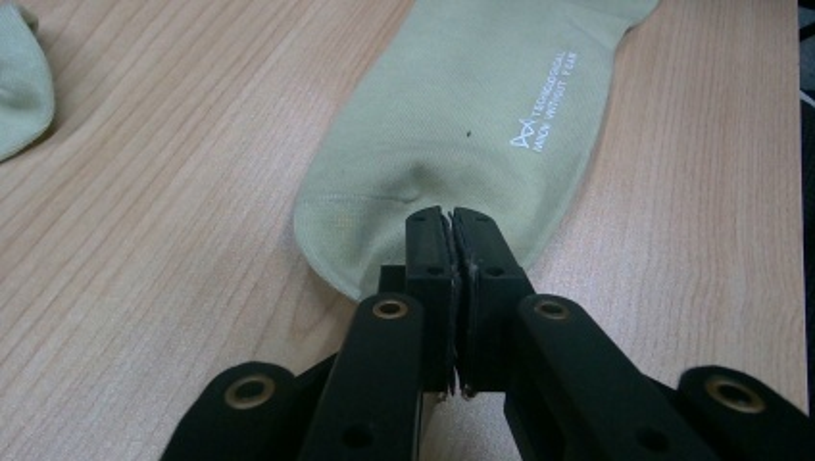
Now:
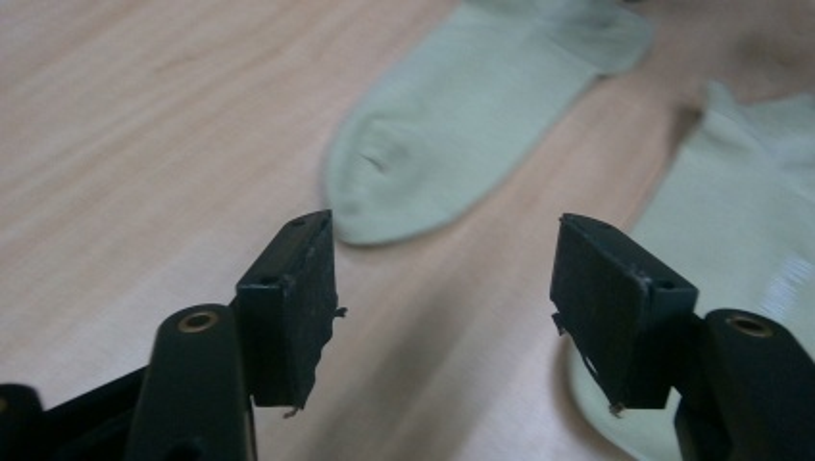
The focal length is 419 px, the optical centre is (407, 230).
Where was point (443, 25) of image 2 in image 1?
out of view
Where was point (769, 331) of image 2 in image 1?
on the gripper
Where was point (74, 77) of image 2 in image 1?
out of view
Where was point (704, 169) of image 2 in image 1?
out of view
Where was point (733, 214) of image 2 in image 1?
[496, 32]
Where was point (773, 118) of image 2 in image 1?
out of view
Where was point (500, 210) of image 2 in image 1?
[218, 82]
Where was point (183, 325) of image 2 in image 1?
on the gripper
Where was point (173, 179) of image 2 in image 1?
out of view
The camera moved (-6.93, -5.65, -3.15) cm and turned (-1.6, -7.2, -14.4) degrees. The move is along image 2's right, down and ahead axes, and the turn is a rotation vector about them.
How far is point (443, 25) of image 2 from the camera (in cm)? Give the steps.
In image 1: out of view, so can't triangulate
Estimated depth ≈ 21.5 cm
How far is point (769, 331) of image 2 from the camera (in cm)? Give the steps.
In image 1: it moves with the camera, so can't triangulate
Estimated depth ≈ 6.6 cm
